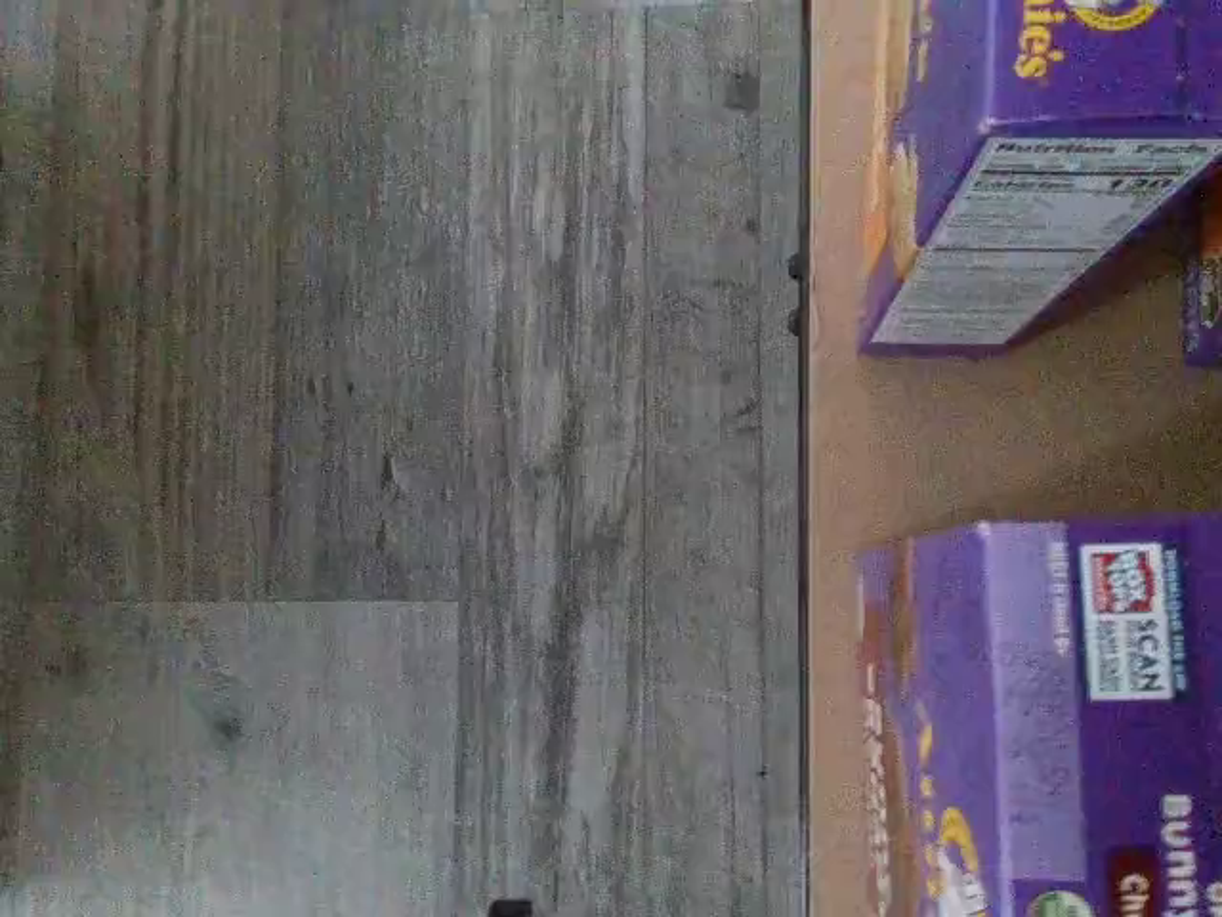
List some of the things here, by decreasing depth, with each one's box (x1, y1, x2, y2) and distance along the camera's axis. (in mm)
1. purple snack box: [861, 0, 1222, 355], 204 mm
2. purple snack box: [859, 514, 1222, 917], 186 mm

